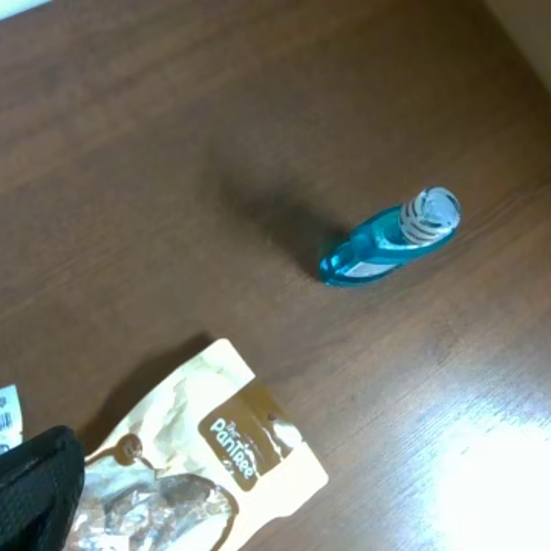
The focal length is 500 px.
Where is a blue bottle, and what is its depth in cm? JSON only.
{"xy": [409, 228], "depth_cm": 33.0}
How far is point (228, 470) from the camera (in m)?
0.390
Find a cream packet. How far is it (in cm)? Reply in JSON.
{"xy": [202, 469], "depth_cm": 38.4}
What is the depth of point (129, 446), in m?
0.377
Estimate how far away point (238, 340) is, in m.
0.443
